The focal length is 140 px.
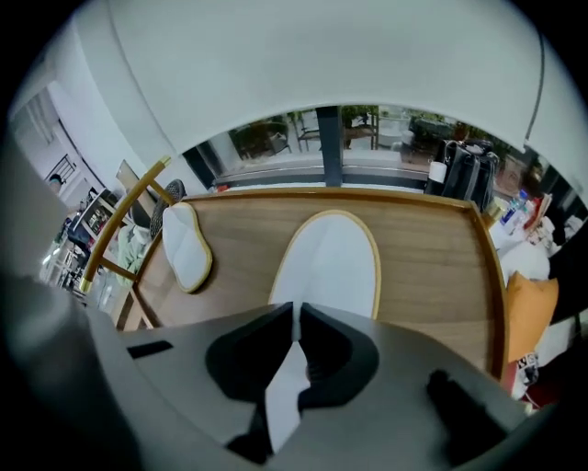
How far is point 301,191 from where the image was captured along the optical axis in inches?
8.41

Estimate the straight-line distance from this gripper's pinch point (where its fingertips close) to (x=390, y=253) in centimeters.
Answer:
12.3

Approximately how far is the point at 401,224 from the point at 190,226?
0.372 metres

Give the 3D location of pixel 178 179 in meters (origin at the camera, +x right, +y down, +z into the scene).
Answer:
(-0.576, -0.271, 0.529)

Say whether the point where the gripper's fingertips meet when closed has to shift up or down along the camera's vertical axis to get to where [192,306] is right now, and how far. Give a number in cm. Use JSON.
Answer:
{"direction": "down", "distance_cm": 5.7}

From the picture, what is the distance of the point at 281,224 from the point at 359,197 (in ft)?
0.392

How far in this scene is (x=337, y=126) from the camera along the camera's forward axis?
16.52 inches

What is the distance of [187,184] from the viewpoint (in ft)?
2.583

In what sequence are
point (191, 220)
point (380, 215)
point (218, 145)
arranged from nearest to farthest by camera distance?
1. point (380, 215)
2. point (191, 220)
3. point (218, 145)

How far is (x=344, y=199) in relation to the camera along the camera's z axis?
0.635ft

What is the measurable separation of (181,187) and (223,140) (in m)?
0.751

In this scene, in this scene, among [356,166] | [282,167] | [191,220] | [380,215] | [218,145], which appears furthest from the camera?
[218,145]

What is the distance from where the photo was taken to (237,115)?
0.423 metres

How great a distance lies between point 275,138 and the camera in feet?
3.286

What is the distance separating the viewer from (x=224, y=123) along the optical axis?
0.460 metres

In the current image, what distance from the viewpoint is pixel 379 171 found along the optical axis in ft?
1.937

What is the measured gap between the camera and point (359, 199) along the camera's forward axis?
0.186 metres

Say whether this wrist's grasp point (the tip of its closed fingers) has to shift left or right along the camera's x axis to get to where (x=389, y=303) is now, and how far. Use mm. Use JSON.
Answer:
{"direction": "right", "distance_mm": 99}

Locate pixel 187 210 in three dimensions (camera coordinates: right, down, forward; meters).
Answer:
(-0.266, -0.062, 0.285)

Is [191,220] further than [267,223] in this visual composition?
Yes

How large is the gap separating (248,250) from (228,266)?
39 mm

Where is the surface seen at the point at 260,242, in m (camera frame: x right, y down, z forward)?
(-0.053, 0.010, 0.197)

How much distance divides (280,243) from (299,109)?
474mm

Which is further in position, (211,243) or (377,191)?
(211,243)

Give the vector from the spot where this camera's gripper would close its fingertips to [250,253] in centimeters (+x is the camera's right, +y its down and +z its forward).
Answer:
(-5.9, -2.7, 8.5)

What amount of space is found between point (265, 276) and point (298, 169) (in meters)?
0.724

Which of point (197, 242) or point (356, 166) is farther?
point (356, 166)
